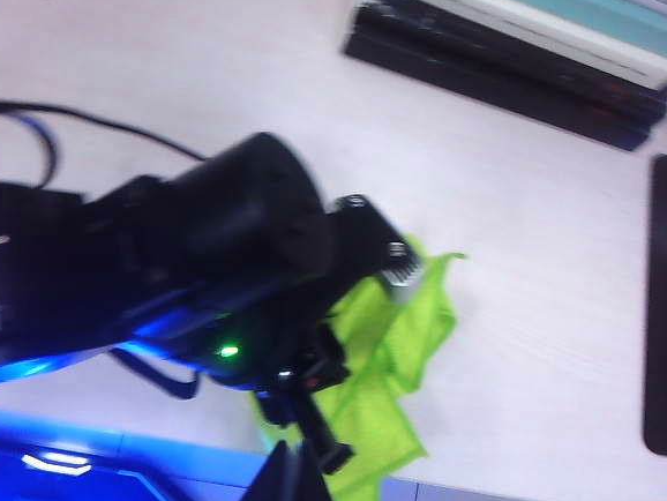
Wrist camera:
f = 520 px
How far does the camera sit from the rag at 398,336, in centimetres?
36.3

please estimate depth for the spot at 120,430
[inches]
13.7

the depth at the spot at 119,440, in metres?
0.992

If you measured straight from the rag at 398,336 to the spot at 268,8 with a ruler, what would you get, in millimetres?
291

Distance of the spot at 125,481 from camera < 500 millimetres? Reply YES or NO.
NO

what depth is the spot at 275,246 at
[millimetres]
182

